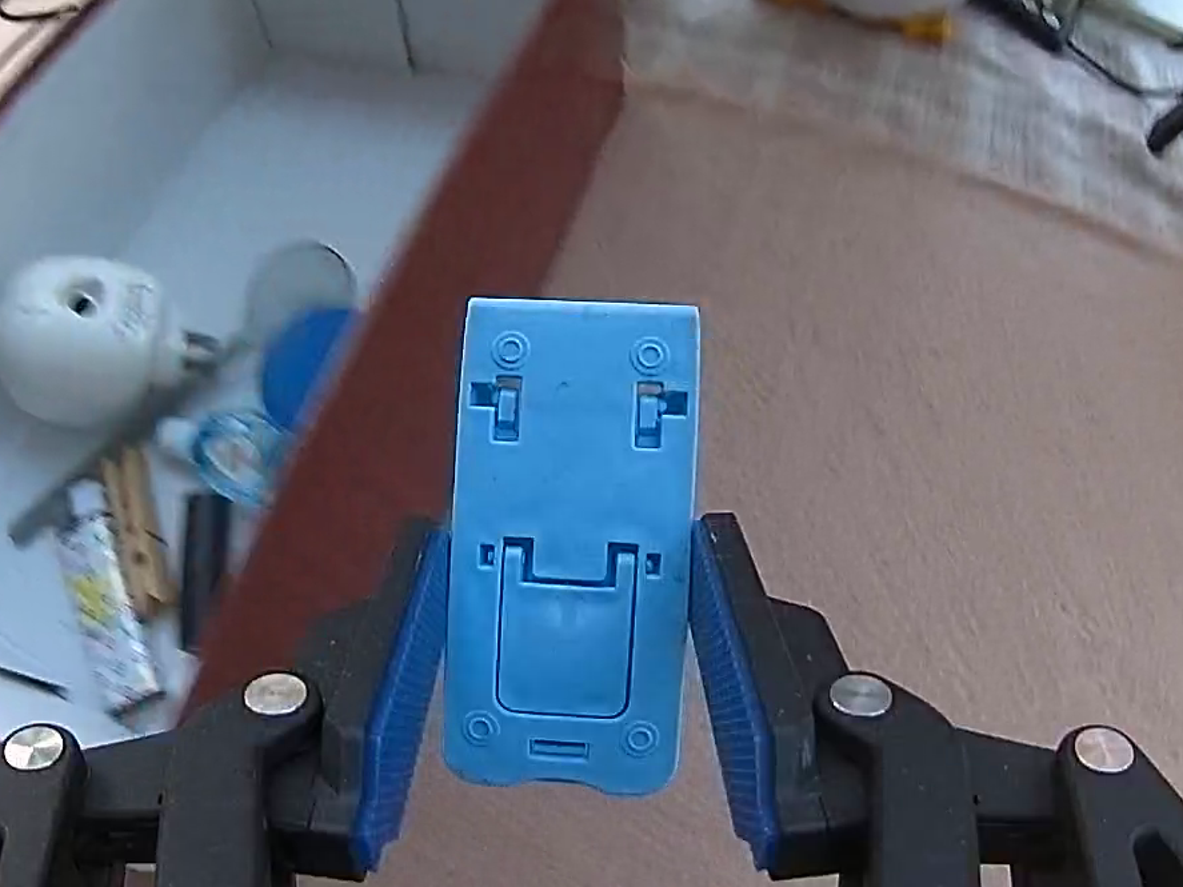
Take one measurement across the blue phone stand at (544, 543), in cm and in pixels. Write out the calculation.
Actual size ≈ 3.4 cm
Edges: (448, 537), (690, 553)
Size in the image = √((690 - 448)² + (553 - 537)²) = 243 px
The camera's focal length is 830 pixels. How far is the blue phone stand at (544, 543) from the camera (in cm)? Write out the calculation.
Depth = focal length · actual size / size in the image = 830 · 3.4 / 243 = 11.6 cm
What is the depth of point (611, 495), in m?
0.111
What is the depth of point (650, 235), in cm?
30.9
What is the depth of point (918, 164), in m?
0.323
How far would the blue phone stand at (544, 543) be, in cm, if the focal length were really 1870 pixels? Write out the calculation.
Depth = focal length · actual size / size in the image = 1870 · 3.4 / 243 = 26.2 cm
